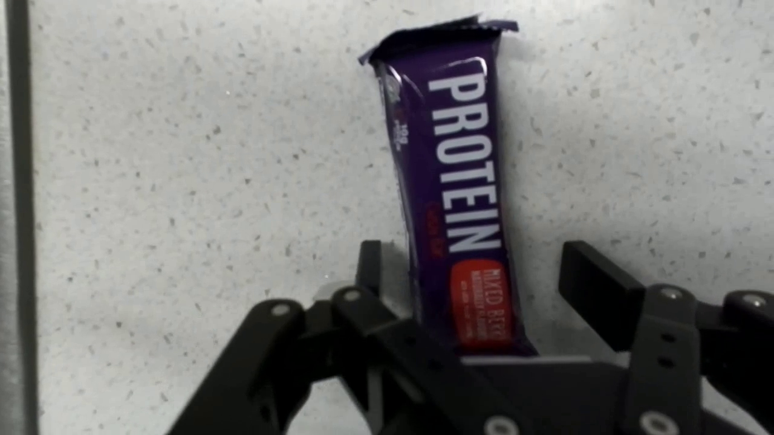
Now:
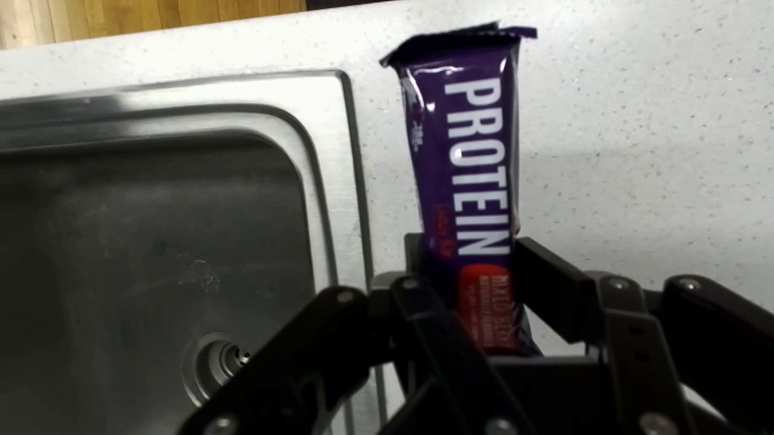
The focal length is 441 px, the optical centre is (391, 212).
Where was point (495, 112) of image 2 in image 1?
moved
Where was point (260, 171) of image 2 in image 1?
out of view
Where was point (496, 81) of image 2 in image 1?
moved
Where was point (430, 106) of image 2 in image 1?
moved
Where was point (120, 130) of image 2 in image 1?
out of view
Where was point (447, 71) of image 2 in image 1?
moved
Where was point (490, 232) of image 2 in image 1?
moved
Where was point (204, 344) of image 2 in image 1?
out of view
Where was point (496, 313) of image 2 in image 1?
moved
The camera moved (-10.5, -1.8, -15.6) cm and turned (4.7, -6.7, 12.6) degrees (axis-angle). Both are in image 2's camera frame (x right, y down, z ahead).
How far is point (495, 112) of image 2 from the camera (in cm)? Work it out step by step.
In image 1: it moved, so can't triangulate
Estimated depth ≈ 13.1 cm
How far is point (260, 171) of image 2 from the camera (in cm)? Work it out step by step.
In image 1: out of view, so can't triangulate
Estimated depth ≈ 47.8 cm
